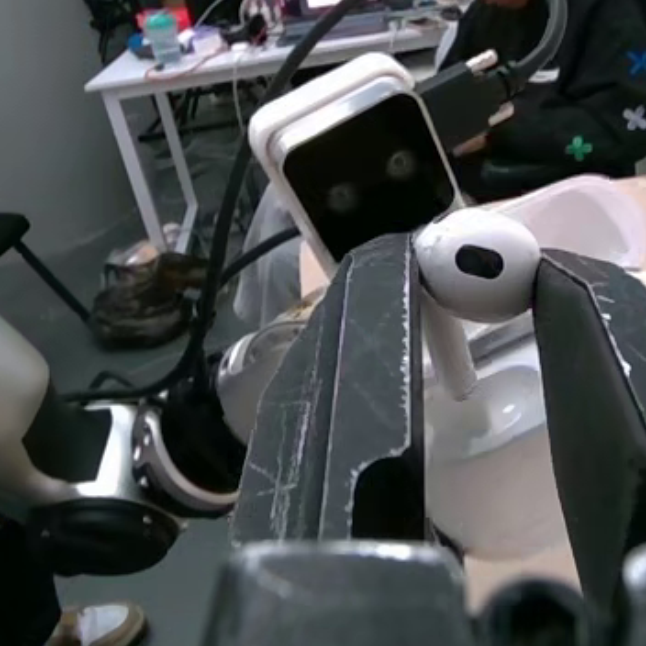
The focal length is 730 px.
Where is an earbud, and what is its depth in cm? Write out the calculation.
Pixel: (476, 256)
Edge pixels: (463, 318), (485, 212)
Size in the image = sqrt((485 - 463)**2 + (318 - 212)**2) = 108 px
Real size ~ 1.5 cm
Distance = focal length * real size / size in the image = 730 * 1.5 / 108 = 10.1 cm
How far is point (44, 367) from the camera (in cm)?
30.1
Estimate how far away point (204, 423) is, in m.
0.319
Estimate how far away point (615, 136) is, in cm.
108.3
